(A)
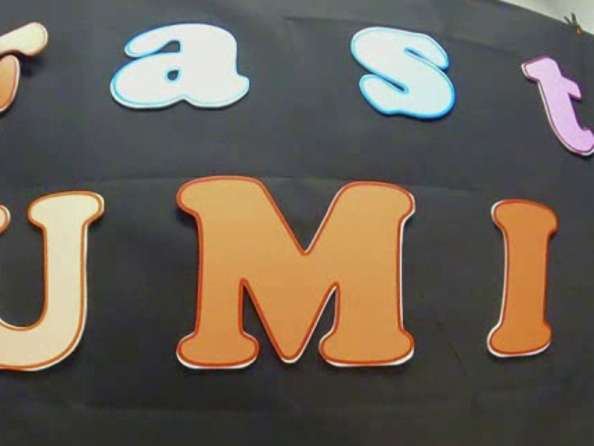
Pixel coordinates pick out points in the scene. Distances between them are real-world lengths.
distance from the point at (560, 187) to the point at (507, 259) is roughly 26.4 cm
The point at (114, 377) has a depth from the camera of 58.9 cm.
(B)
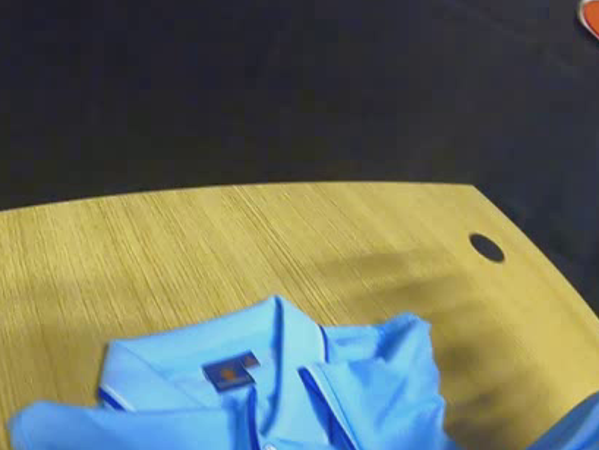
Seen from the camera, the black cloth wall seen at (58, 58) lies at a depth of 28.4 cm.
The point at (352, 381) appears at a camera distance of 32.8 cm.
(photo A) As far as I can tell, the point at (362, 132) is 77.8 cm from the camera.
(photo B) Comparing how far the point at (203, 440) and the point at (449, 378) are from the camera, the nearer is the point at (203, 440).
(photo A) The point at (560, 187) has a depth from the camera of 84.7 cm.
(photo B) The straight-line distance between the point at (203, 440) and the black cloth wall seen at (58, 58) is 31.3 cm.
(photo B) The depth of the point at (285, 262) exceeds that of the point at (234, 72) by 7.4 cm.
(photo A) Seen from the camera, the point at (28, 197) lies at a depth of 64.4 cm.
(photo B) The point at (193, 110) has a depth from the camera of 38.2 cm.
